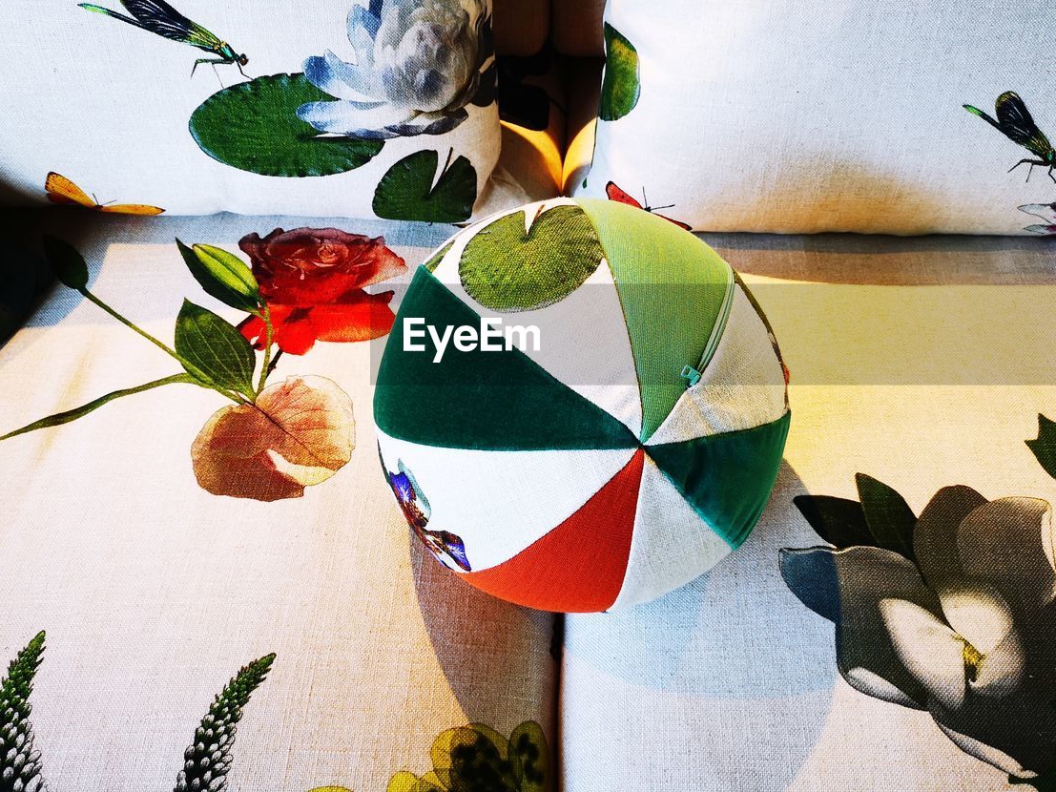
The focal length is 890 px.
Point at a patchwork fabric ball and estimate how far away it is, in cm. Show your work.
Position in the image: (580, 407)
Edges: (430, 258), (727, 551)
Apparent span = sqrt((727 - 430)^2 + (551 - 258)^2) = 417 px
Physical span: about 27.0 cm
Distance from the camera = focal length * physical span / apparent span = 890 * 27.0 / 417 = 57.6 cm
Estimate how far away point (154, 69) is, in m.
0.778
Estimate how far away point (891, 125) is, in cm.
76.0
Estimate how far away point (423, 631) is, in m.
0.685
